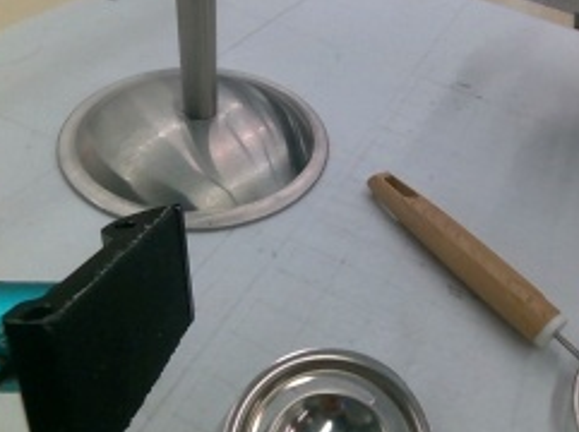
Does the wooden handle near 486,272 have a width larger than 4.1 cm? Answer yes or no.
No.

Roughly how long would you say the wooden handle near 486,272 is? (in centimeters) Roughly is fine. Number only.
12

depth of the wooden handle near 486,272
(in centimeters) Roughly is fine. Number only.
24

